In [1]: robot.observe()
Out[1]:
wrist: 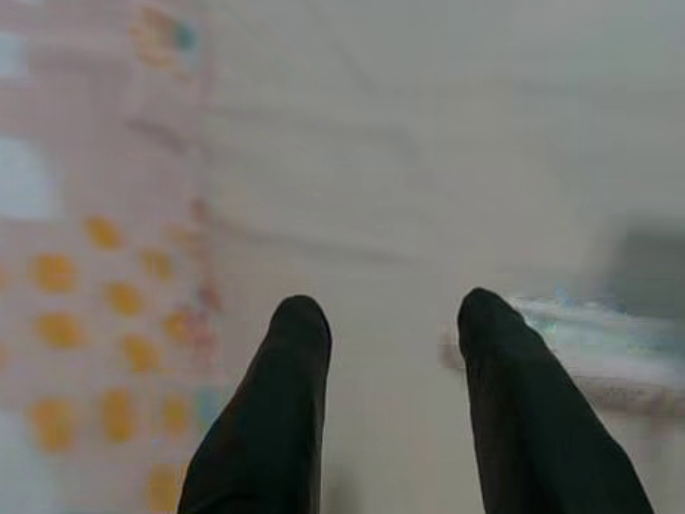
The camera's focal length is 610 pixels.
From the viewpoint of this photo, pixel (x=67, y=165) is 23.5 centimeters away.
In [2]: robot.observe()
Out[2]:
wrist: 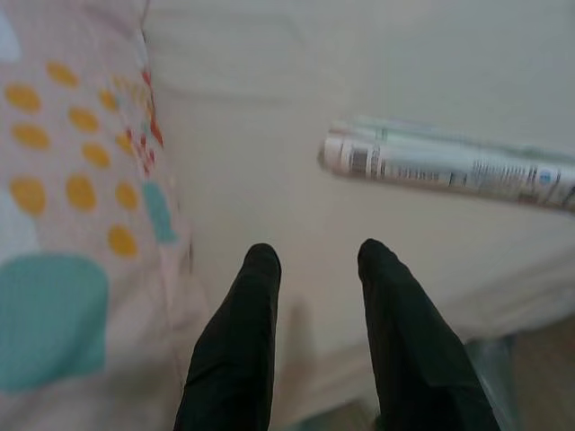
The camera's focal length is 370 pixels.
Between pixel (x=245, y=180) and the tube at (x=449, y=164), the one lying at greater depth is pixel (x=245, y=180).
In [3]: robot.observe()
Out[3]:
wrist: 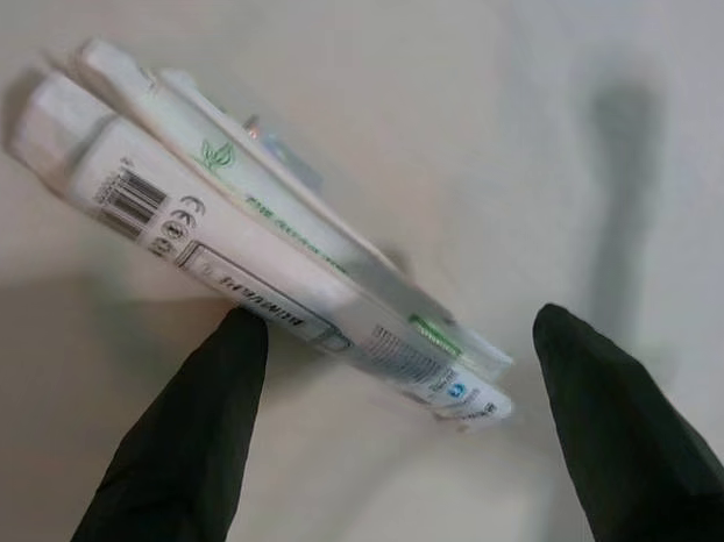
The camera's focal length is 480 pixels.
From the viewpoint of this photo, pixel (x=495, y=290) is 14.0 centimeters away.
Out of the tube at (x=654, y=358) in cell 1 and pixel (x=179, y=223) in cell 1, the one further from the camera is pixel (x=179, y=223) in cell 1.
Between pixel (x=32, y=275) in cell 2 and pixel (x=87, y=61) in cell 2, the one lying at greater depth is pixel (x=87, y=61) in cell 2.
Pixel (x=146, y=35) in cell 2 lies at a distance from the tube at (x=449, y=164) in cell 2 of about 27.2 centimeters.
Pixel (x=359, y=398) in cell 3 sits 12.0 centimeters from the camera.
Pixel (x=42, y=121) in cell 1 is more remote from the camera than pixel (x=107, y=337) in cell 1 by 3.7 centimeters.
